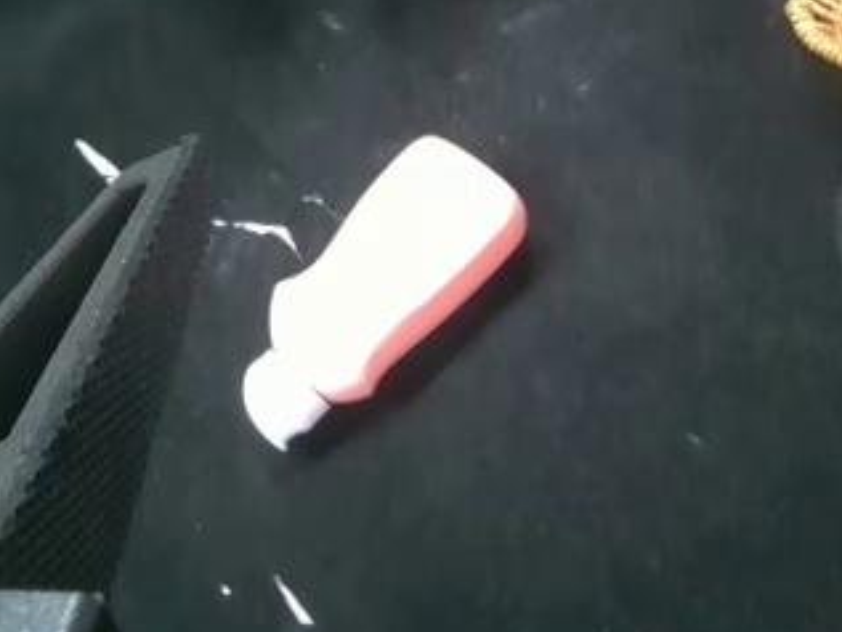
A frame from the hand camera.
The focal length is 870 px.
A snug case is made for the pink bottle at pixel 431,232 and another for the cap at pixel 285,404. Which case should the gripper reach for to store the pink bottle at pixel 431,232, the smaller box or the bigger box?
the bigger box
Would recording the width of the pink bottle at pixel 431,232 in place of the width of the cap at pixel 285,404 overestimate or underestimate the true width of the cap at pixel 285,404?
overestimate
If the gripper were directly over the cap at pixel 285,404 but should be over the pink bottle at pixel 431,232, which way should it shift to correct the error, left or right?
right
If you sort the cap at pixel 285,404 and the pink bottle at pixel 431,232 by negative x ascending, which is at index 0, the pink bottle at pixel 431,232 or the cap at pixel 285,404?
the pink bottle
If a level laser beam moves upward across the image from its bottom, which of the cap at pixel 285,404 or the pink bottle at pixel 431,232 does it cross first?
the cap
